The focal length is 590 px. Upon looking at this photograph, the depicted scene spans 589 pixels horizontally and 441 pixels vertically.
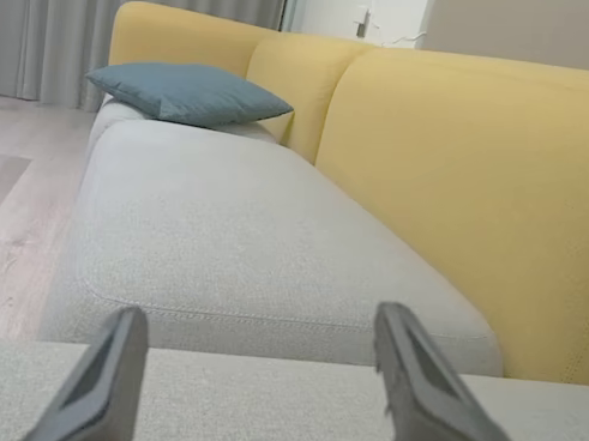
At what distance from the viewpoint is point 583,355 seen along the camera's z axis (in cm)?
72.3

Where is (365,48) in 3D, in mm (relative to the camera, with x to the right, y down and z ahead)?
(202, -495, 1765)

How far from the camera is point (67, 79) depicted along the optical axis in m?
3.463

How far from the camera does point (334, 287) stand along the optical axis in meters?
0.722

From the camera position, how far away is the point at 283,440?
36.6 cm

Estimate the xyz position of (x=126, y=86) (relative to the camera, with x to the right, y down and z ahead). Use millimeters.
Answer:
(-490, -388, 1721)

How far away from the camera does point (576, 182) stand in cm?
75.8

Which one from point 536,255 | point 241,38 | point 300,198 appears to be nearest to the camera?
point 536,255

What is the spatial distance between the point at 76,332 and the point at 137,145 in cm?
69.7

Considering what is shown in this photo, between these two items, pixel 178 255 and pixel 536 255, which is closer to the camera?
pixel 178 255

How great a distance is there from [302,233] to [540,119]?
370 millimetres

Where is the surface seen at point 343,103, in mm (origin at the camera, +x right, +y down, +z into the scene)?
(127, -306, 1596)

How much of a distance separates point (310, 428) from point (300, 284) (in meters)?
0.326

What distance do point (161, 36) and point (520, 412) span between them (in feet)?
8.497

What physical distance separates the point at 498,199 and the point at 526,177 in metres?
0.060

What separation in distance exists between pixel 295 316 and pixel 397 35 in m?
1.629

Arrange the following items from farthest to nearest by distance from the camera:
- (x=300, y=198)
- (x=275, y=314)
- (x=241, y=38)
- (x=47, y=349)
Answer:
(x=241, y=38) → (x=300, y=198) → (x=275, y=314) → (x=47, y=349)

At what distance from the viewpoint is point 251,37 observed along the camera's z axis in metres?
2.795

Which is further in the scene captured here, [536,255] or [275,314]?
[536,255]

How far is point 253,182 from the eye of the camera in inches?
43.25

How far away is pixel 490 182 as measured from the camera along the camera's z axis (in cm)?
92.2

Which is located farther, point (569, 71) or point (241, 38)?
point (241, 38)

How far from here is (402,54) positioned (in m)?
1.439
